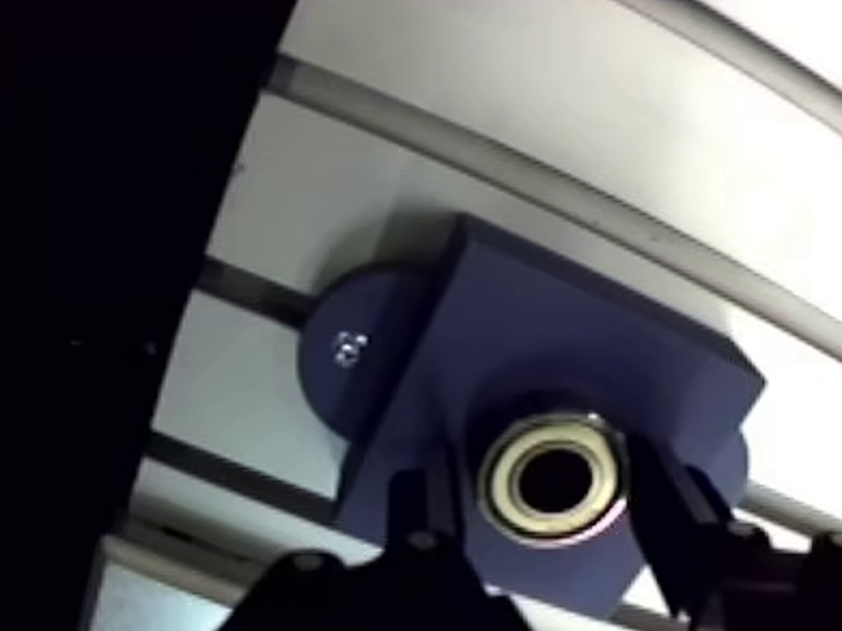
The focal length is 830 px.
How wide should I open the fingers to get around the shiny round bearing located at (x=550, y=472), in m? 0.031 m
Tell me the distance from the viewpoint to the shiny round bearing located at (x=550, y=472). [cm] 17.6 cm
